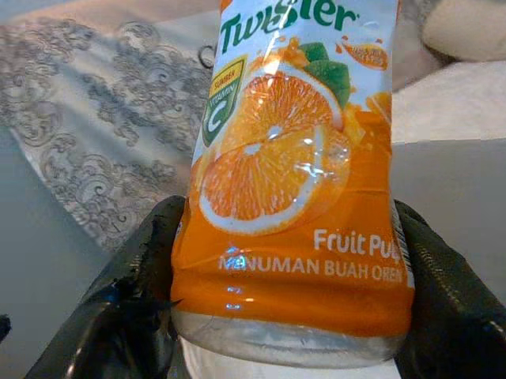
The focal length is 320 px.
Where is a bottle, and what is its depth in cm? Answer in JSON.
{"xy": [292, 272], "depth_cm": 5.8}
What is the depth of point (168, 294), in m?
0.067
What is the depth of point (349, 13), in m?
0.076
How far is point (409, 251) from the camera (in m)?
0.070
